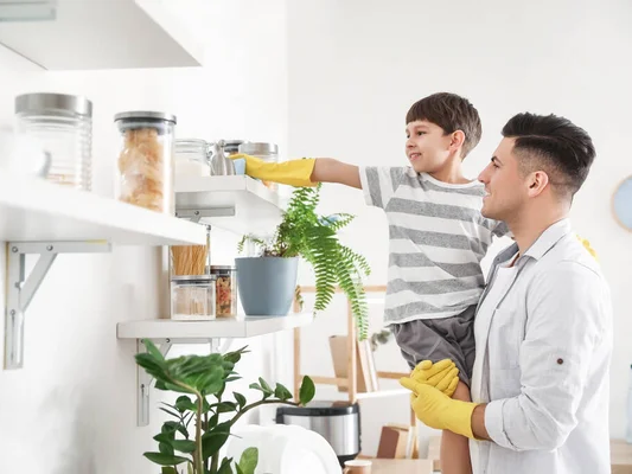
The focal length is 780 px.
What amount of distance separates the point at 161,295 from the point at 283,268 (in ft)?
0.91

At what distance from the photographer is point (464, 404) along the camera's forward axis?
5.23ft

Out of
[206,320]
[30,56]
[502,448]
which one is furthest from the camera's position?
[502,448]

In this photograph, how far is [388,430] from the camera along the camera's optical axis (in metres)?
3.49

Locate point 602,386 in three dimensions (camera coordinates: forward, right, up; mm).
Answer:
(1588, 580, -303)

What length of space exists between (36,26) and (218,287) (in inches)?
27.9

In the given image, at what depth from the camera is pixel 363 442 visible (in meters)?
3.87

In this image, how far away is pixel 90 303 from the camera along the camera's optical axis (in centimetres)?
121

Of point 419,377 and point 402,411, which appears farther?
point 402,411

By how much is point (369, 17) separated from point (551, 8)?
3.01 ft

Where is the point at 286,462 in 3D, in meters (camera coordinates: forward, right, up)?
(1.58, -0.06, -0.46)

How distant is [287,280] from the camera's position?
171 centimetres

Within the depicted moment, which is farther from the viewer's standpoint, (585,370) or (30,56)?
(585,370)

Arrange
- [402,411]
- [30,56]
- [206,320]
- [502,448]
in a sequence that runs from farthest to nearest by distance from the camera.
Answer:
[402,411], [502,448], [206,320], [30,56]

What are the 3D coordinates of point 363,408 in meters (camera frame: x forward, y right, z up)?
(3.88, 0.23, -0.85)

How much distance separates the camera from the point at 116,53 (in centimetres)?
102

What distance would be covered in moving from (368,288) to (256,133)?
1064 millimetres

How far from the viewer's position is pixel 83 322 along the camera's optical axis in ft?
3.89

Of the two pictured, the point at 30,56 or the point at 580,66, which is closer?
the point at 30,56

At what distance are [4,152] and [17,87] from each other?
0.38 m

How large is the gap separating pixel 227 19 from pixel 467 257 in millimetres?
1010

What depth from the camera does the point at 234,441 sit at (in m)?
1.70

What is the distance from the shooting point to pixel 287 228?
175cm
